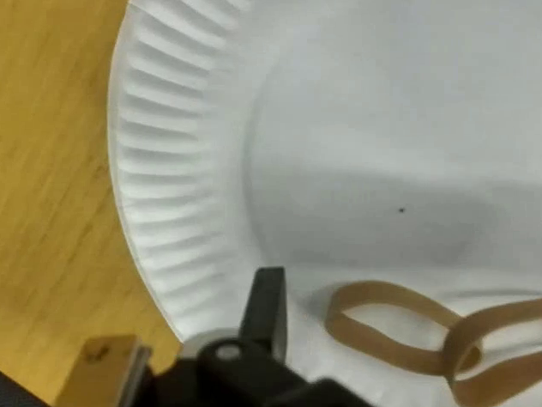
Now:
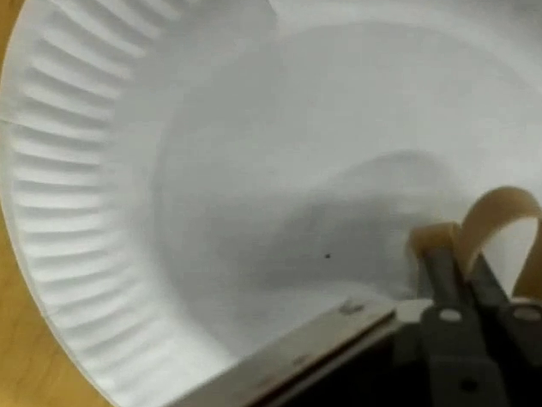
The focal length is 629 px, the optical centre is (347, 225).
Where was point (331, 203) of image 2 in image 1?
[448, 219]
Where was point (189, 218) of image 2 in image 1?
[311, 216]
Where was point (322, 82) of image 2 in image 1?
[460, 107]
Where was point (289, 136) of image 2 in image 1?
[420, 153]
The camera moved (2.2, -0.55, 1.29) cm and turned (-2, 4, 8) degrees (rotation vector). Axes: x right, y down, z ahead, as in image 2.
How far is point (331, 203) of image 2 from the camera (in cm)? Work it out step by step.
Match in image 1: (448, 219)
Lens distortion: small
Corrected for the turn = (448, 219) rotated by (2, -4, -8) degrees = (400, 186)
Shift in x = 400 - 331 = 69 px
Pixels from centre = 400 - 347 = 53 px
Depth = (focal length * move right - pixels from centre * move ahead) / shift = (629 * 2.2 - 53 * 1.29) / 69 = (1383.8 - 68.37) / 69 = 1315.43 / 69 = 19.1 cm
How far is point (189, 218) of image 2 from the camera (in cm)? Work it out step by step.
Match in image 1: (311, 216)
Lens distortion: small
Corrected for the turn = (311, 216) rotated by (2, -4, -8) degrees = (264, 202)
Shift in x = 264 - 189 = 75 px
Pixels from centre = 264 - 347 = -83 px
Depth = (focal length * move right - pixels from centre * move ahead) / shift = (629 * 2.2 - (-83) * 1.29) / 75 = (1383.8 - (-107.07)) / 75 = 1490.87 / 75 = 19.9 cm
